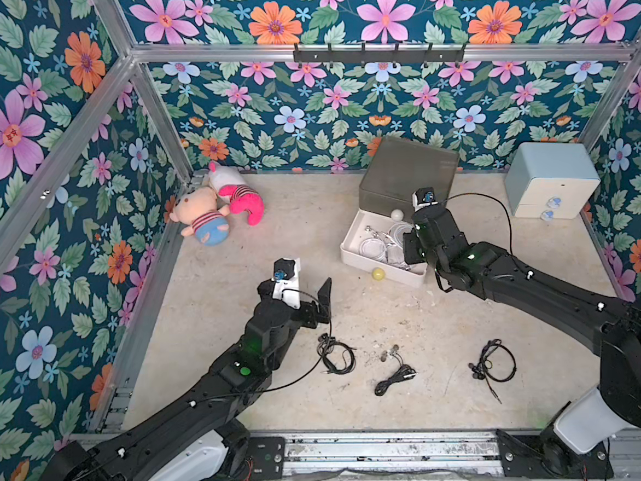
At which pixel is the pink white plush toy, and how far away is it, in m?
(231, 185), 1.062 m
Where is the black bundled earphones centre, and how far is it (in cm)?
(405, 371), 84.9 cm
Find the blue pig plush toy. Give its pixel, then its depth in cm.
(197, 206), 105.2 cm
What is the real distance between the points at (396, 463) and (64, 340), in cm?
68.2
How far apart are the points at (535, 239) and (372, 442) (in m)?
0.662
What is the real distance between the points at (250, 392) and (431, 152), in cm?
66.2
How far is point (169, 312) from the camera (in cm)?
95.2
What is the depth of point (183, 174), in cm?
124.3
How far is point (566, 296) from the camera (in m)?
0.511
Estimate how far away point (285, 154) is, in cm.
121.3
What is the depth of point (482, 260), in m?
0.623
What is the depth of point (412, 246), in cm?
77.9
